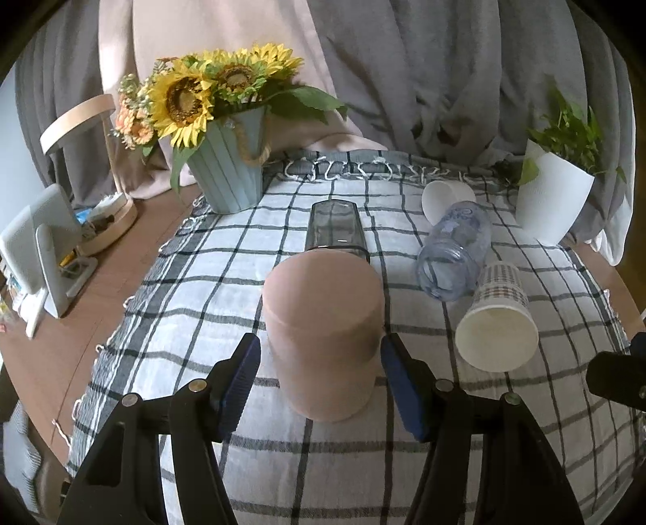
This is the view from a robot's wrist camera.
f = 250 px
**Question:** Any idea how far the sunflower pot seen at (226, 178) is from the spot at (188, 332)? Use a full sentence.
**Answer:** The distance separating the sunflower pot seen at (226, 178) and the spot at (188, 332) is roughly 22.9 cm.

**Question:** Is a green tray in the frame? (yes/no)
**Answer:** no

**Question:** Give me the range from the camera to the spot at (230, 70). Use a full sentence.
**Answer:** The distance from the camera to the spot at (230, 70) comes out to 19.7 cm.

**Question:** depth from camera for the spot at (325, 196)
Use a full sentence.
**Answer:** The photo places the spot at (325, 196) at a depth of 39.8 cm.

